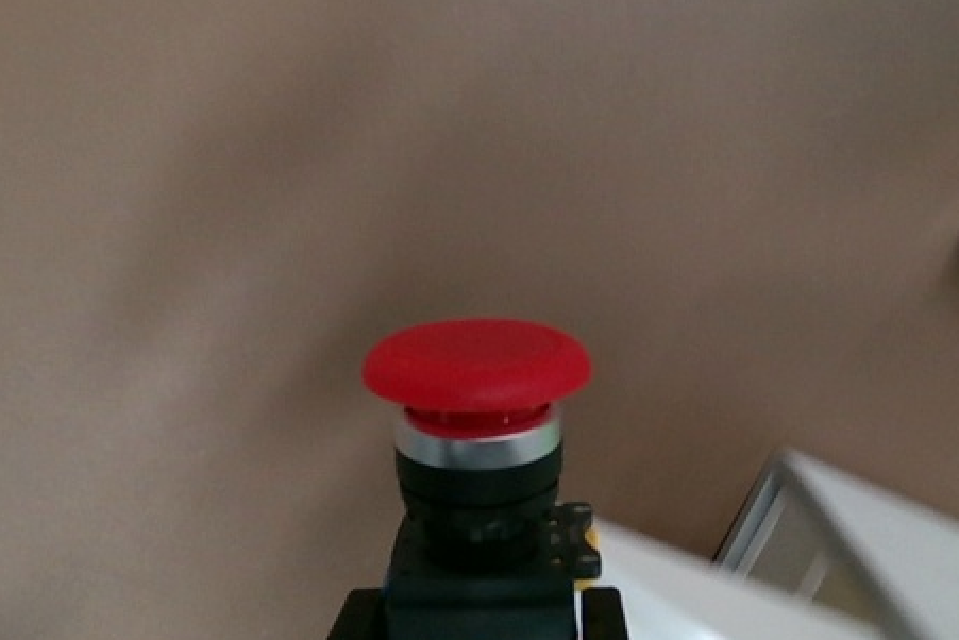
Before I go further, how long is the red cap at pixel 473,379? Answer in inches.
1.5
